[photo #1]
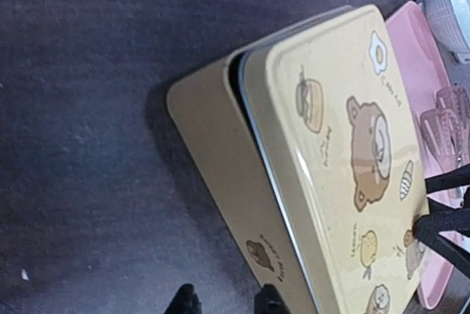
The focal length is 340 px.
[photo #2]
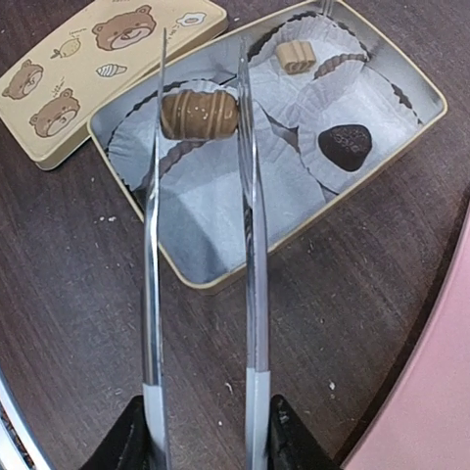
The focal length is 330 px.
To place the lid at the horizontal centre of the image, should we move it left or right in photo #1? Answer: left
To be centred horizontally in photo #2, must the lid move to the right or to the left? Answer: right
